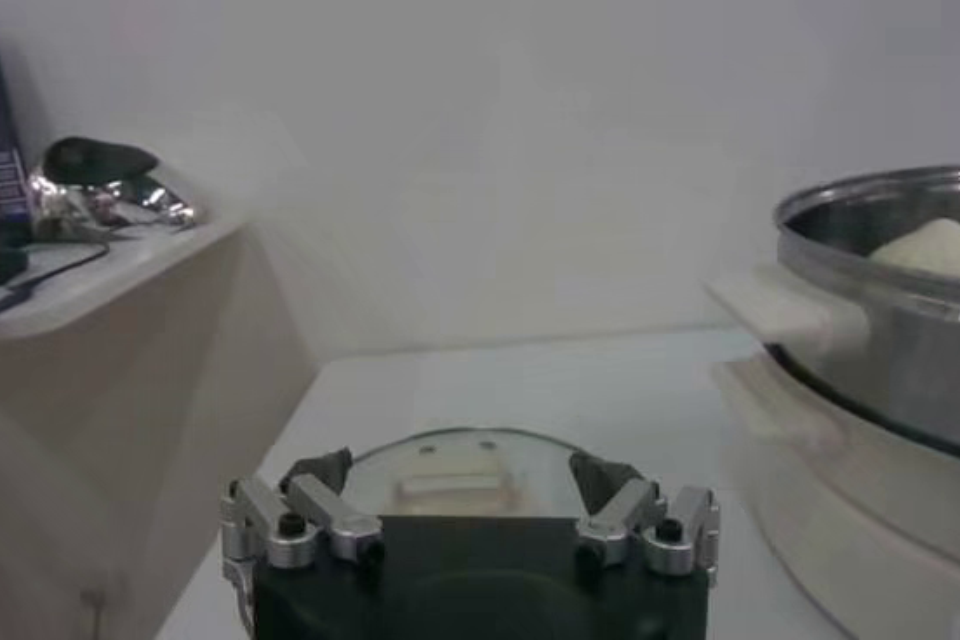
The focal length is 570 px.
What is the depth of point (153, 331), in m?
0.78
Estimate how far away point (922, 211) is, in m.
0.38
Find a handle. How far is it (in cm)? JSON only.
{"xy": [790, 312], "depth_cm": 26.8}
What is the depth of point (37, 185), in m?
0.64
